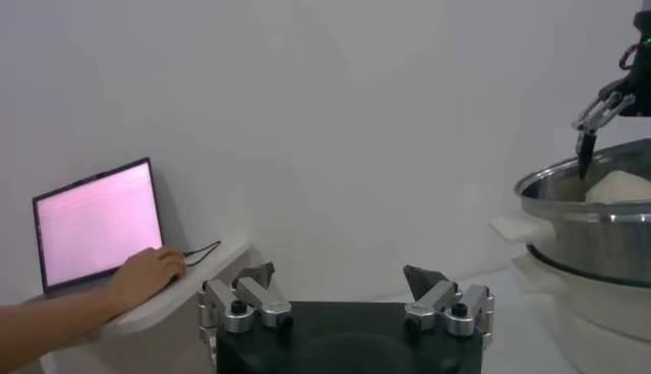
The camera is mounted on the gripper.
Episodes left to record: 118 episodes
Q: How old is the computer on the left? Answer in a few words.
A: Can't tell from the photo.
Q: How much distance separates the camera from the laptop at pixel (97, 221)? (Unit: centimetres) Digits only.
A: 79.2
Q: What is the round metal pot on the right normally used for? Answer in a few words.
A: Cooking or steaming food.
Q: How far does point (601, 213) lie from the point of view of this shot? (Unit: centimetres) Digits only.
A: 28.3
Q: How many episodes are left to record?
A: There are 118 episodes left to record.
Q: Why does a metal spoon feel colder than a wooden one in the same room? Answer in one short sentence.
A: Metal carries heat away from your hand faster than wood does.
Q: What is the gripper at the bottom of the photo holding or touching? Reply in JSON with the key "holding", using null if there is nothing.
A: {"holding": null}
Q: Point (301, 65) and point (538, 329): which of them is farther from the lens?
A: point (301, 65)
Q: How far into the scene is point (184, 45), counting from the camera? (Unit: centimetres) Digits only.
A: 73.2
